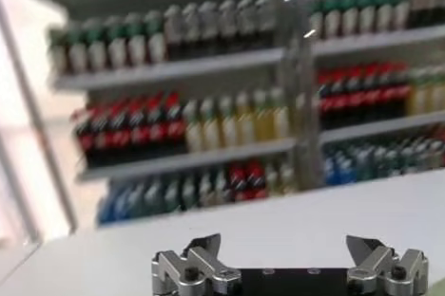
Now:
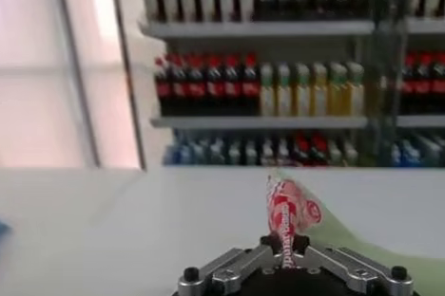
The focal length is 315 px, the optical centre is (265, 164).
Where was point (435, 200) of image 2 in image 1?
[336, 218]
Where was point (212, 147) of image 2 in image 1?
[148, 191]
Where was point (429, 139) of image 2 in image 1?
[358, 148]
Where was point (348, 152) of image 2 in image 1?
[284, 173]
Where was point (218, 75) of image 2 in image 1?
[140, 120]
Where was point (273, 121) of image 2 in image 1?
[204, 156]
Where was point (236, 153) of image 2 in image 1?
[173, 193]
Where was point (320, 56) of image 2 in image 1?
[243, 87]
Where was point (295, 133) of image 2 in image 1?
[231, 163]
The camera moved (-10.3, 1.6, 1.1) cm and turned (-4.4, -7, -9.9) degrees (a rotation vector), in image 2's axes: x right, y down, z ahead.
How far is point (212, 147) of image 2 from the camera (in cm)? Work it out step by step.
Same point in image 1: (148, 191)
Lens distortion: small
Without the rotation = (148, 191) rotated by (4.4, 7, 9.9) degrees = (189, 150)
Disparity in x = 189 - 212 = -23 px
Pixels from centre = 189 - 265 = -76 px
Depth = (focal length × move right - pixels from centre × move ahead) / disparity = (315 × (-10.3) - (-76) × 1.1) / (-23) = (-3244.5 - (-83.6)) / (-23) = -3160.9 / (-23) = 137.4 cm
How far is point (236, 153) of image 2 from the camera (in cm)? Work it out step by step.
Same point in image 1: (173, 193)
Lens distortion: small
Without the rotation = (173, 193) rotated by (4.4, 7, 9.9) degrees = (212, 156)
Disparity in x = 212 - 236 = -24 px
Pixels from centre = 212 - 265 = -53 px
Depth = (focal length × move right - pixels from centre × move ahead) / disparity = (315 × (-10.3) - (-53) × 1.1) / (-24) = (-3244.5 - (-58.3)) / (-24) = -3186.2 / (-24) = 132.8 cm
